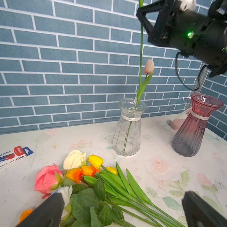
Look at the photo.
how far ahead of the gripper tips is the pale pink tulip at column 148, row 65 along its axis
Give it in centimetres. Round it.
36
To get the pale pink tulip at column 148, row 65 straight ahead of the gripper, up or down in its camera view?
up
How far do the fingertips need to slide left or right to match up with the pale pink tulip at column 148, row 65 (centimetres)? Round it. Positive means right.
+8
